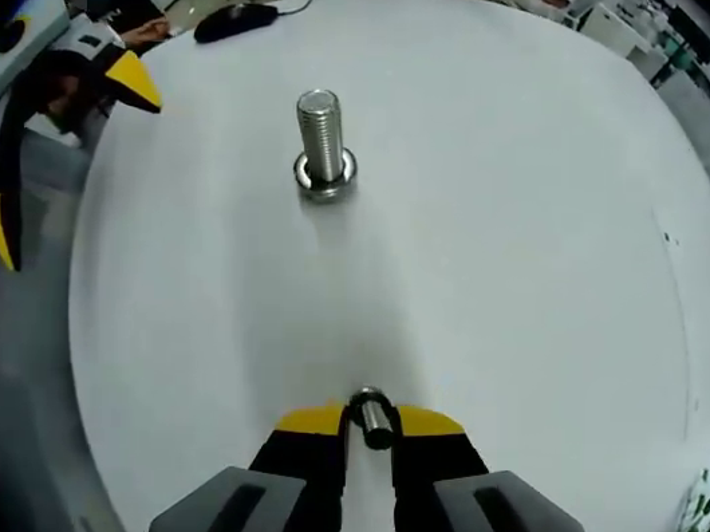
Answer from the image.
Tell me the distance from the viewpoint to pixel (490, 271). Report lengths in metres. 0.153 m
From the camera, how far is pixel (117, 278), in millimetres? 152 mm
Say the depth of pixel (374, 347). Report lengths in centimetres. 14.1 cm
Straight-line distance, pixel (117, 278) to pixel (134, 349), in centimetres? 5.5 cm
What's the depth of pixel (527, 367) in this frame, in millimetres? 136 mm
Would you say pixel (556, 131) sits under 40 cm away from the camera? yes
